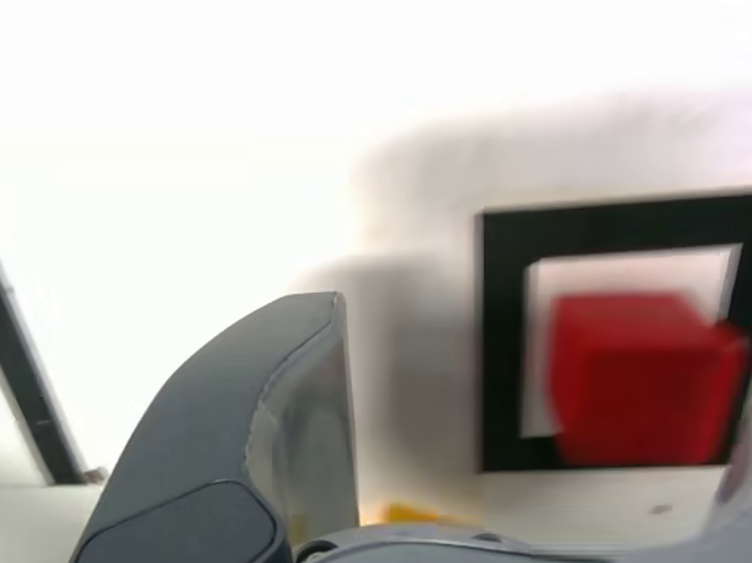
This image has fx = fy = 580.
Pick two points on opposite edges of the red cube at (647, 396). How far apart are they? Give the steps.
True size ≈ 5.4 cm
Opposite edges: (647, 294), (647, 463)
Size in pixels = 463 - 294 = 169 px
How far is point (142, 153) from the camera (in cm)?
18.3
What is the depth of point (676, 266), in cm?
18.3
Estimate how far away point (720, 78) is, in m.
0.16
